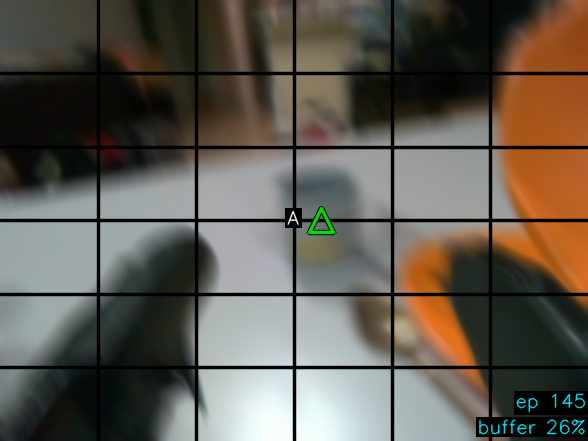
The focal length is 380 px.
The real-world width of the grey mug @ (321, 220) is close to 7.4 centimeters.
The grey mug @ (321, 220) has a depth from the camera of 33.7 centimeters.
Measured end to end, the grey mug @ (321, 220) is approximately 10.6 centimeters.
